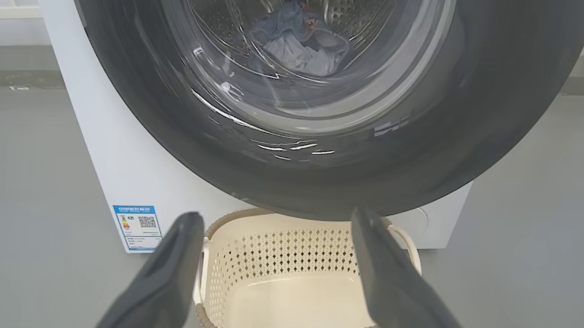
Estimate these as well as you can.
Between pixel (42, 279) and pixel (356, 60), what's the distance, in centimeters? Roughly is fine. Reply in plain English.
Close to 63 cm.

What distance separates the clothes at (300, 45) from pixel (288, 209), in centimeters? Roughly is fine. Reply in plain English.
Looks like 27 cm.

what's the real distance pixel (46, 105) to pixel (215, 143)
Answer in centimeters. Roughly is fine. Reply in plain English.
Estimated: 91 cm.

